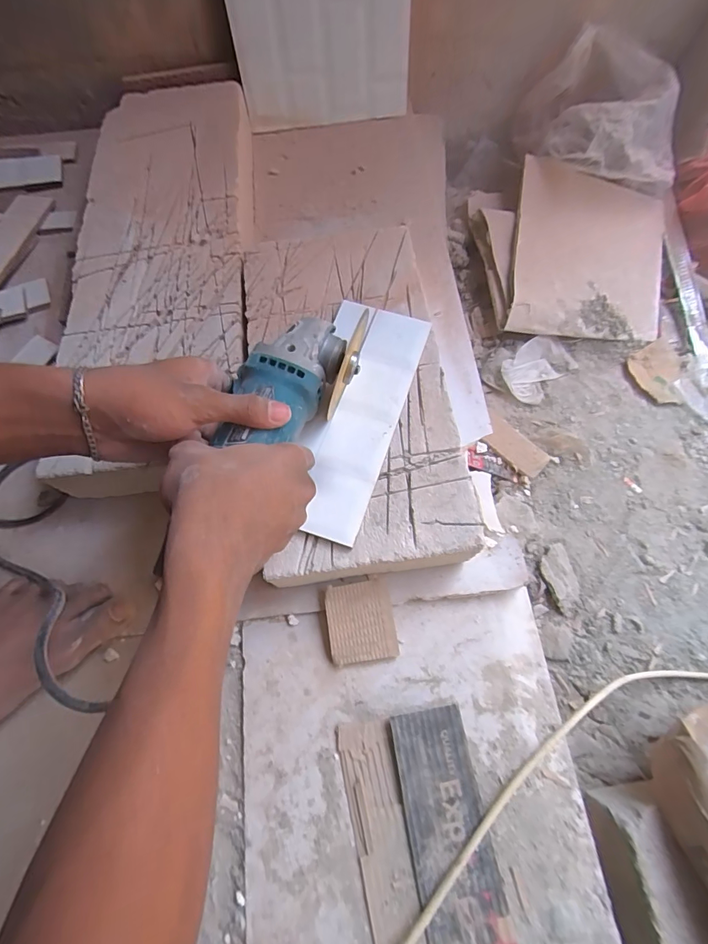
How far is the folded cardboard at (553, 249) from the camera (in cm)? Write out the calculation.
Edges: (468, 226), (664, 226)
Actual span ~ 32.5 cm
Span in pixels = 664 - 468 = 196 px
Focal length ~ 430 px
Depth = focal length * actual span / span in pixels = 430 * 32.5 / 196 = 71.3 cm
